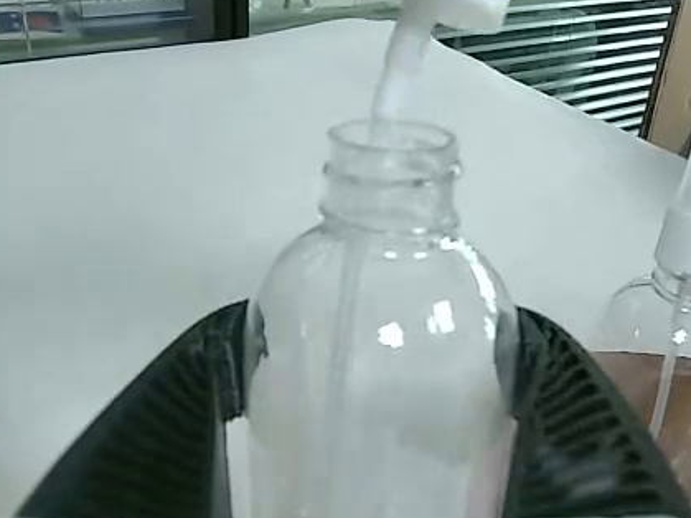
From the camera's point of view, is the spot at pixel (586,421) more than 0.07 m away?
yes
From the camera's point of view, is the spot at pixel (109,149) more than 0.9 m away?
no
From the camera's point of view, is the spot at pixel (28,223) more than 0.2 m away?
yes
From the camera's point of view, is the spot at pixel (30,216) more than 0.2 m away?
yes
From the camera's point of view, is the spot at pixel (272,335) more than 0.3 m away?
no
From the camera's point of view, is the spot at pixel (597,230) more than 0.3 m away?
yes
